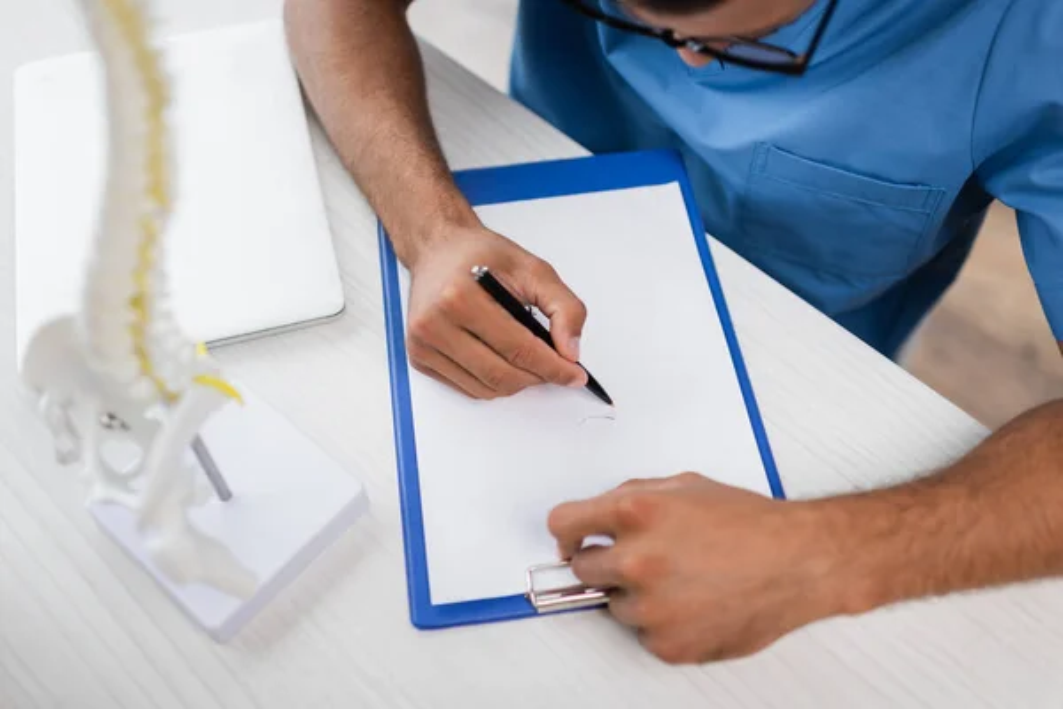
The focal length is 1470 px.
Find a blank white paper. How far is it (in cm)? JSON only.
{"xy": [569, 428], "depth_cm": 91.9}
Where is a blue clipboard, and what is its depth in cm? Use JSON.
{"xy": [395, 332], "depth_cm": 96.7}
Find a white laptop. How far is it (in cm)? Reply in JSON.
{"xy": [217, 186], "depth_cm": 101.9}
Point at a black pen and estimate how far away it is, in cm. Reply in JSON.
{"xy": [528, 321], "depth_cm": 92.9}
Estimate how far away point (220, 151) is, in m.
1.038
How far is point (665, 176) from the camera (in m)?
1.047
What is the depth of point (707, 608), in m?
0.842
